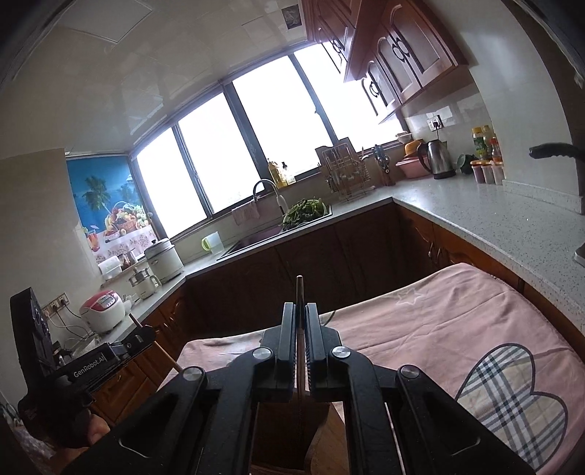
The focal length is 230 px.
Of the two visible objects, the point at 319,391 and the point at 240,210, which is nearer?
the point at 319,391

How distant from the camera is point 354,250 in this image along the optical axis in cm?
123.4

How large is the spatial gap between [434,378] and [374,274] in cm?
107.1

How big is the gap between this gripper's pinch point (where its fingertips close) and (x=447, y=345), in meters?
0.288

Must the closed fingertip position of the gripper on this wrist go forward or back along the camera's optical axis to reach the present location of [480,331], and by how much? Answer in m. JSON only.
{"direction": "forward", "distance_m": 0.115}

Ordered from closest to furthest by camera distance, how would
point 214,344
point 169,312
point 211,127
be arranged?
point 214,344 < point 169,312 < point 211,127

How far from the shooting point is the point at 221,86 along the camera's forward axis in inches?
63.28

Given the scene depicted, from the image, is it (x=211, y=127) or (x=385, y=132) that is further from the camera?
(x=211, y=127)

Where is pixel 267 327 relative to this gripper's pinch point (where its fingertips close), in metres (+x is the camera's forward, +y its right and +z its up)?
(1.367, -0.209, -0.497)

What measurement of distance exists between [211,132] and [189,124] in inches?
11.73

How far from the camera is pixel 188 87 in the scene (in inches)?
56.63

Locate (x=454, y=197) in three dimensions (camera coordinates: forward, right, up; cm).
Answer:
(67.8, 58.9, 19.8)

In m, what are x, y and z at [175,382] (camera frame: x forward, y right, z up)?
(0.059, -0.041, -0.045)

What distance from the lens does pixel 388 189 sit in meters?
1.306

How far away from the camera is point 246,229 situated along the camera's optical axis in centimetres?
183.7

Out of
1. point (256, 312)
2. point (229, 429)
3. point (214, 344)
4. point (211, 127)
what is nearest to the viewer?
point (229, 429)

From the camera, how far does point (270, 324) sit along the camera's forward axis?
1.488m

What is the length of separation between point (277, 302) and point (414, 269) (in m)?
0.852

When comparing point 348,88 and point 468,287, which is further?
point 348,88

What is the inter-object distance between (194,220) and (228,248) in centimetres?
73.8

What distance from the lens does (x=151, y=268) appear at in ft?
4.753

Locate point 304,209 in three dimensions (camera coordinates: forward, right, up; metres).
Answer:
(1.426, 0.045, 0.266)

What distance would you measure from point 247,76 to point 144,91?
956 mm

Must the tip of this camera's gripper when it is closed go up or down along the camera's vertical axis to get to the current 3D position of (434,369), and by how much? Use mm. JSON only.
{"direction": "down", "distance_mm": 132}

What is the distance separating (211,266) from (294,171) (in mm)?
1042

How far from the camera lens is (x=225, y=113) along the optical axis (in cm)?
174.5

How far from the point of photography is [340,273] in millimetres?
1298
